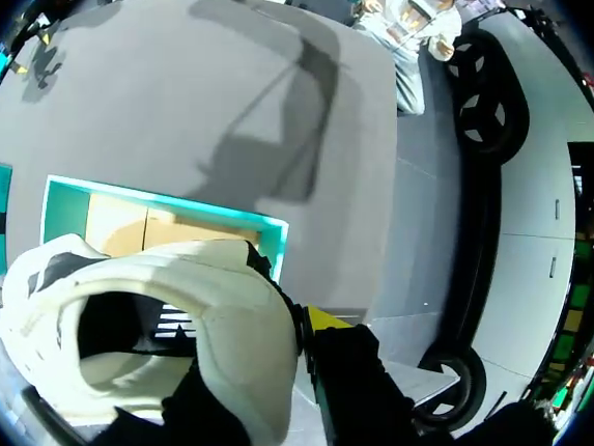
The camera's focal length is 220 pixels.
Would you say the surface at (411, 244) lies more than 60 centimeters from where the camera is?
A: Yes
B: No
A

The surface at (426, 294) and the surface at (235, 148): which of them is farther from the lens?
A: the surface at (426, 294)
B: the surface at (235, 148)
A

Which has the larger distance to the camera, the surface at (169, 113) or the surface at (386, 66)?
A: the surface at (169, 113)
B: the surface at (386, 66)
B

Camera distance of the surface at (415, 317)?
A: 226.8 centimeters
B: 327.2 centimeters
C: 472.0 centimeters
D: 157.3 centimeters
D

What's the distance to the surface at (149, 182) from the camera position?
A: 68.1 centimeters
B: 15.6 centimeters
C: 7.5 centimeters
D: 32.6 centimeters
D

